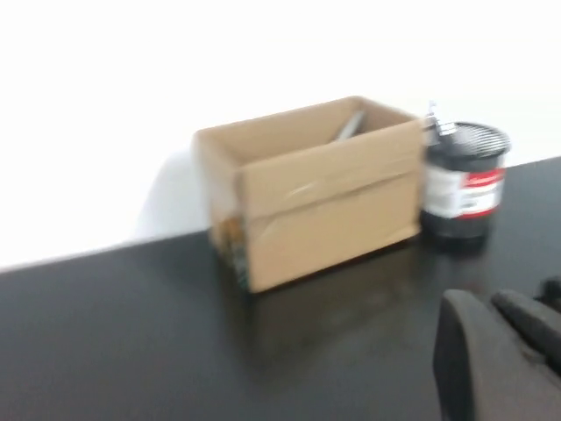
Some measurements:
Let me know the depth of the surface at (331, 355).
Somewhere near 0.437 m.
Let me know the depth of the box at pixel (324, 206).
Somewhere near 0.489 m.
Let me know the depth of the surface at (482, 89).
Somewhere near 0.690 m.
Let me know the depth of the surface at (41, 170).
Somewhere near 0.539 m.
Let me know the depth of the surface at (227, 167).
Somewhere near 0.453 m.
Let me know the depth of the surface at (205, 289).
Somewhere near 0.521 m.
